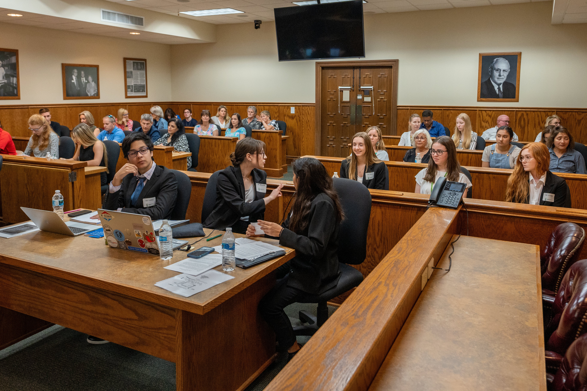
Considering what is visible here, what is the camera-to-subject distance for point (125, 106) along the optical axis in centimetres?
1028

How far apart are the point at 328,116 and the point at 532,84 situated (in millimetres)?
3766

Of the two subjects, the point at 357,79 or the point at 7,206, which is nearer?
the point at 7,206

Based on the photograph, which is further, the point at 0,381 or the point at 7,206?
the point at 7,206

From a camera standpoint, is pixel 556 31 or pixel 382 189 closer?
pixel 382 189

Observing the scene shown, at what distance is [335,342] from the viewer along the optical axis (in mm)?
1345

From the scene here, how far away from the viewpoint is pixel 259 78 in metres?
10.3

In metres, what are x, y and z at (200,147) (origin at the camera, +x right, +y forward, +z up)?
(-1.58, 7.94, 0.81)

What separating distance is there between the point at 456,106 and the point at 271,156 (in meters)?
3.48

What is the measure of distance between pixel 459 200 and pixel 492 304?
3.35ft

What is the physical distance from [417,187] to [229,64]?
25.2ft

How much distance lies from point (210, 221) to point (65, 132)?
6354 mm

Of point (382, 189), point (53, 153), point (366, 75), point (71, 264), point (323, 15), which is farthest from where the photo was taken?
point (366, 75)

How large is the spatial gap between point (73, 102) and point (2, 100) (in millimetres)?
1397

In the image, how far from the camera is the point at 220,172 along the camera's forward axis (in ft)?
10.2

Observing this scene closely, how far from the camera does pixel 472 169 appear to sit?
441cm

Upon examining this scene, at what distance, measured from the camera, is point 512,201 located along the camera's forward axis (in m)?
3.57

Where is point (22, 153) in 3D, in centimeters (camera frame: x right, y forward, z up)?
(-346, 600, 54)

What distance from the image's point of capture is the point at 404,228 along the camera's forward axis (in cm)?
312

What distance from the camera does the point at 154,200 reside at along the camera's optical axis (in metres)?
2.99

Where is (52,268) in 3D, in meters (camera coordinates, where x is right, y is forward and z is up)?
(-1.05, 2.06, -0.32)

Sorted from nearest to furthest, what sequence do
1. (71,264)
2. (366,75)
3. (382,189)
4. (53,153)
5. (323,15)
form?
(71,264) → (382,189) → (53,153) → (323,15) → (366,75)

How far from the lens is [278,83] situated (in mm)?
10062
